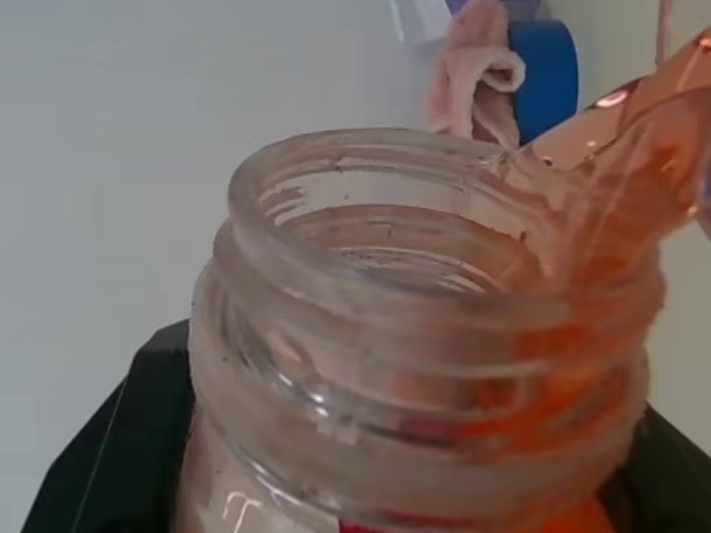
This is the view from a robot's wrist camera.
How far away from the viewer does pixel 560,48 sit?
The camera is 49.4 cm from pixel 560,48.
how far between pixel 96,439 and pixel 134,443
That's roughly 0.5 cm.
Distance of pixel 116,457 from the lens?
That's 6.3 cm.
